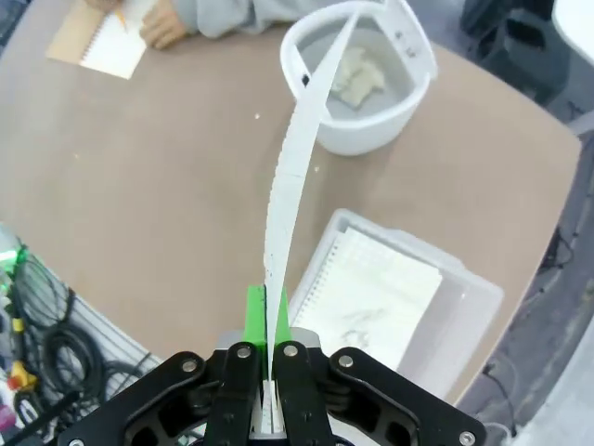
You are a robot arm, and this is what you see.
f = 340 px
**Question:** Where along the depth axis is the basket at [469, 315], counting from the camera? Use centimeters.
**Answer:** around 36.3 cm

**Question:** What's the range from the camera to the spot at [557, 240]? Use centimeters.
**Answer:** around 115.6 cm

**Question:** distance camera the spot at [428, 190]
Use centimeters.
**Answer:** around 40.5 cm

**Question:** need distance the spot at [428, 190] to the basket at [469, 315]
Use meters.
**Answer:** around 0.165 m

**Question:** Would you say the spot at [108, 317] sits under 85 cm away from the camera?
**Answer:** yes

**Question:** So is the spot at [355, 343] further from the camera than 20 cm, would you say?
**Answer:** yes

